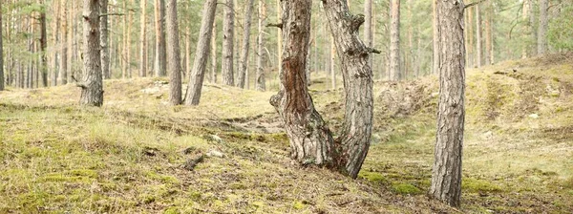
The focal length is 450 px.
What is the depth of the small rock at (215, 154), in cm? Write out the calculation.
Edge pixels: (207, 153), (224, 155)
Real size ≈ 24.1 cm
Size in the image = √((224 - 207)² + (155 - 153)²) = 17 px
Depth = focal length · real size / size in the image = 450 · 24.1 / 17 = 637.9 cm
